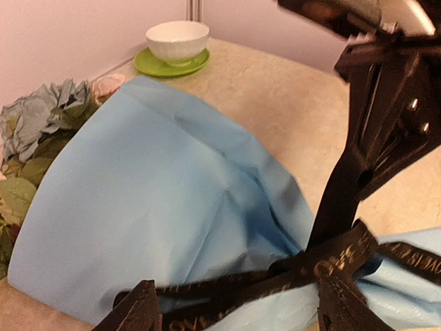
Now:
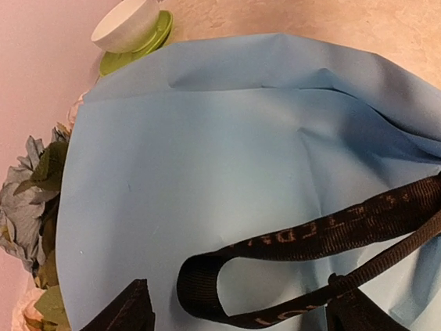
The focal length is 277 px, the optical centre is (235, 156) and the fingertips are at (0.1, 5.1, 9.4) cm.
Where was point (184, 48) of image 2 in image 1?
[196, 103]
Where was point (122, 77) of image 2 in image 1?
[152, 92]
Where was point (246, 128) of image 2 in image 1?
[198, 171]
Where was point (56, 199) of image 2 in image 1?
[67, 132]
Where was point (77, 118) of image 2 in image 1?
[111, 97]
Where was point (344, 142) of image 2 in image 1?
[244, 212]
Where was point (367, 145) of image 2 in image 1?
[255, 222]
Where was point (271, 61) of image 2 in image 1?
[235, 144]
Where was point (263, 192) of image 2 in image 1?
[183, 209]
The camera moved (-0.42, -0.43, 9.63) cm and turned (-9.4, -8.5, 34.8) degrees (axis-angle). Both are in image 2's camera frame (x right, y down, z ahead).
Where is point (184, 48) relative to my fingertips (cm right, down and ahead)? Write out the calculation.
Match in image 1: (196, 103)
Lens distortion: too large to triangulate
Depth ~ 17.4 cm
Right of the camera ~ -3.4 cm
Down from the camera ~ -7.2 cm
Offset = (right, down, depth) - fingertips = (-3.4, -7.2, 17.4) - (0.1, 5.1, 9.4) = (-3.5, -12.3, 8.0) cm
Would closing now pinch that exact spot? no
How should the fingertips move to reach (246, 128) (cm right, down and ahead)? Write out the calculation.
Match in image 1: (198, 171)
Lens distortion: small
Without the rotation = (198, 171) rotated by (9.4, 8.5, -34.8) degrees = (239, 134)
Parallax in x = 239 - 246 = -7 px, too small to triangulate
Depth ~ 15.6 cm
Right of the camera = (x - centre x) * depth / focal length = (246 - 235) * 15.6 / 277 = 0.6 cm
Down from the camera = (y - centre y) * depth / focal length = (128 - 156) * 15.6 / 277 = -1.6 cm
Offset = (right, down, depth) - fingertips = (0.6, -1.6, 15.6) - (0.1, 5.1, 9.4) = (0.5, -6.7, 6.2) cm
Would closing now pinch that exact spot? no
